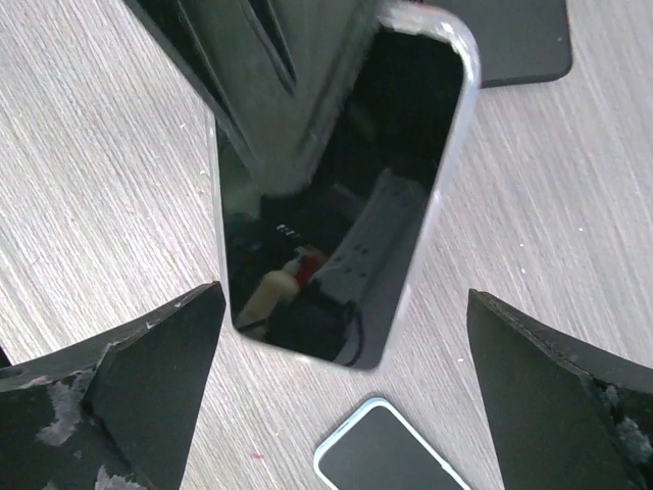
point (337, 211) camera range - 14.3 centimetres.
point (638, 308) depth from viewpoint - 38.0 centimetres.
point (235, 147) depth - 13.2 centimetres.
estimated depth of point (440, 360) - 35.6 centimetres.
